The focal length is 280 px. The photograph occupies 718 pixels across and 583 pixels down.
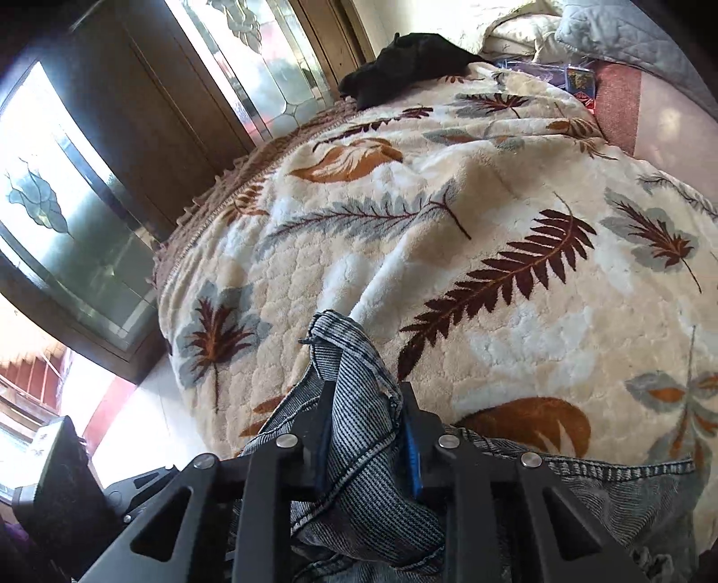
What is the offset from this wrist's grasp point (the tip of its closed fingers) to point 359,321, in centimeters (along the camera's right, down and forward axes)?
(-0.4, -3.3, 6.2)

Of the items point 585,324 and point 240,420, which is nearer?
point 585,324

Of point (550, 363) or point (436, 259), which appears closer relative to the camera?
point (550, 363)

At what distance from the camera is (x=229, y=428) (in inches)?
7.76

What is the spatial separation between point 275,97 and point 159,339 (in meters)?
1.02

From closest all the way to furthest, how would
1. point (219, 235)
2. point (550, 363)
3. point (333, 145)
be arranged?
point (550, 363)
point (219, 235)
point (333, 145)

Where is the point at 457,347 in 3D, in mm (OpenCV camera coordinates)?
(62, 20, 175)

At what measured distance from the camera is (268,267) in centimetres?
26.5

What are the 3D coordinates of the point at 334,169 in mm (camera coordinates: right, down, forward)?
(-39, -196, 330)

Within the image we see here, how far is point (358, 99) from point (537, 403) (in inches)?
24.24

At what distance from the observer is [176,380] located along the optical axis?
264 mm

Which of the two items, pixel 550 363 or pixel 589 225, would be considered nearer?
pixel 550 363

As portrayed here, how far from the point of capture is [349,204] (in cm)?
28.0

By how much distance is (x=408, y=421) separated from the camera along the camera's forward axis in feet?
0.31

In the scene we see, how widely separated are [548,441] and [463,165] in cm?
22.7

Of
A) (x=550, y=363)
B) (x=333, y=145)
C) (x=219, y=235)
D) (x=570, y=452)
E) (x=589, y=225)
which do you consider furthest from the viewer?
(x=333, y=145)

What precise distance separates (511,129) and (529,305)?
271mm

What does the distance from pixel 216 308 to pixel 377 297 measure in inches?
6.49

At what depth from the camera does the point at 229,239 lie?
314mm

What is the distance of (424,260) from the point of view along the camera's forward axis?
20.2 cm

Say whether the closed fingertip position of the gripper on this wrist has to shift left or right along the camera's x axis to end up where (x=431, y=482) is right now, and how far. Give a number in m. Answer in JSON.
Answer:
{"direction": "right", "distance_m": 0.017}

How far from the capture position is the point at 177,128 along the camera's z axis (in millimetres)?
540

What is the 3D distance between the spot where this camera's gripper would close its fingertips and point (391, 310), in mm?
79

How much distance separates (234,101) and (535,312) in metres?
0.97

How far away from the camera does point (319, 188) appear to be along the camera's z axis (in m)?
0.32

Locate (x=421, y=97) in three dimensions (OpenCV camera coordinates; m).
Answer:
(0.113, -0.428, 0.406)

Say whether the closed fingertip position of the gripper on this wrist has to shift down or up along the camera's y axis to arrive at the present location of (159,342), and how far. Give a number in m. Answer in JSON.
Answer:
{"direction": "down", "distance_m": 0.070}
